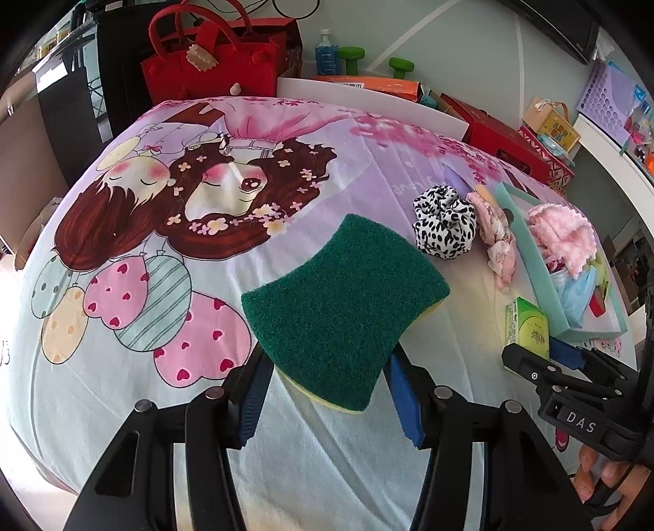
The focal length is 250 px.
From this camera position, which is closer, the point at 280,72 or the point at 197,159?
the point at 197,159

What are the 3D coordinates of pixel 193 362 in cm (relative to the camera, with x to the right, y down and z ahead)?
(-7.9, 4.8, 13.0)

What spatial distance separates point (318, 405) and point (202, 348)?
0.249 ft

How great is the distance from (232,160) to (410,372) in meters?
0.251

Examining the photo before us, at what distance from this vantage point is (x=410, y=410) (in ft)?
0.243

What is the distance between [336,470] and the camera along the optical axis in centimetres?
11.0

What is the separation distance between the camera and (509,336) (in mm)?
167

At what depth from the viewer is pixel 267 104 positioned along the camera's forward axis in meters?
0.336

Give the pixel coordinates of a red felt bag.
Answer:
(213, 70)

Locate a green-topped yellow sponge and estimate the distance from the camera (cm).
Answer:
[343, 302], 11.3 cm

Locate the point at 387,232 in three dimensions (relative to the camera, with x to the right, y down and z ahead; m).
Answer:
(0.035, -0.028, 0.137)

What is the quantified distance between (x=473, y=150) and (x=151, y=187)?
53.0 centimetres

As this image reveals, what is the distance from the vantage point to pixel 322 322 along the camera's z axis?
108 millimetres

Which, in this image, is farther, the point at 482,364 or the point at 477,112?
the point at 477,112

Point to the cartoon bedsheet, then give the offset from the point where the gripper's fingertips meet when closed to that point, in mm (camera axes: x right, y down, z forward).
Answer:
(123, 229), offset (-177, -80, 34)

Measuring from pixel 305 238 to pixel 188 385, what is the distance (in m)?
0.131

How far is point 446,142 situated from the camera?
0.370 meters

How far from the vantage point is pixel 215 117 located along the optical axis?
0.279 meters

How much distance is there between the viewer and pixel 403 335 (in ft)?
0.520

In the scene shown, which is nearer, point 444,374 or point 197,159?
point 444,374
